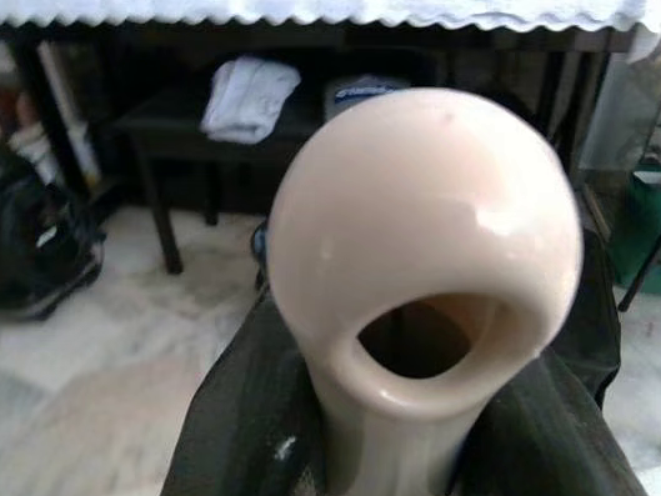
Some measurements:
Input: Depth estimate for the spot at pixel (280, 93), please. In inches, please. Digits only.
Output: 43
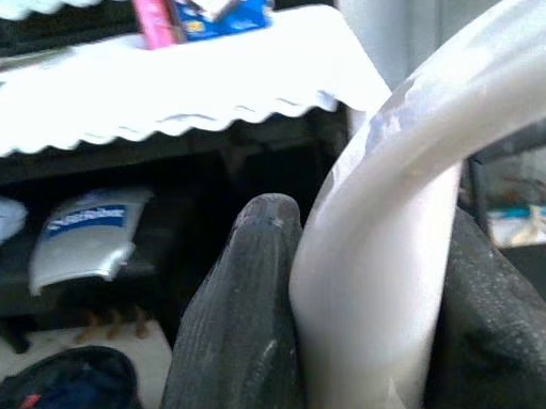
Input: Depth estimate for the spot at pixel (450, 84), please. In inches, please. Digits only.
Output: 3
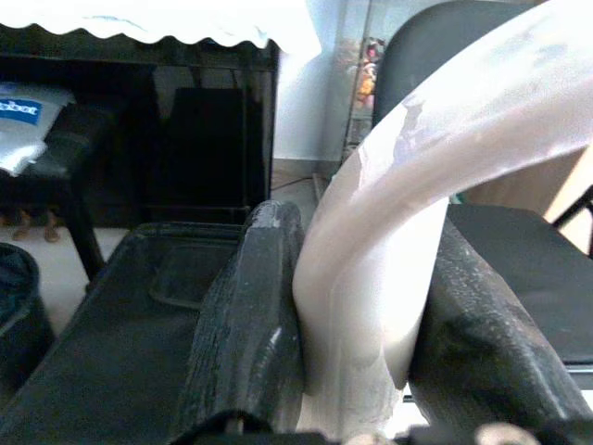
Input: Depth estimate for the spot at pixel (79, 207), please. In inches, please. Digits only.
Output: 27
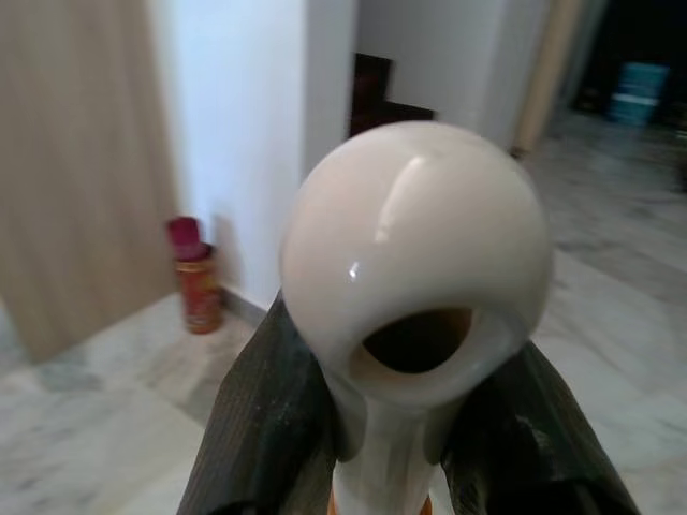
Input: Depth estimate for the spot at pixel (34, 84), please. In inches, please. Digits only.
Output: 33
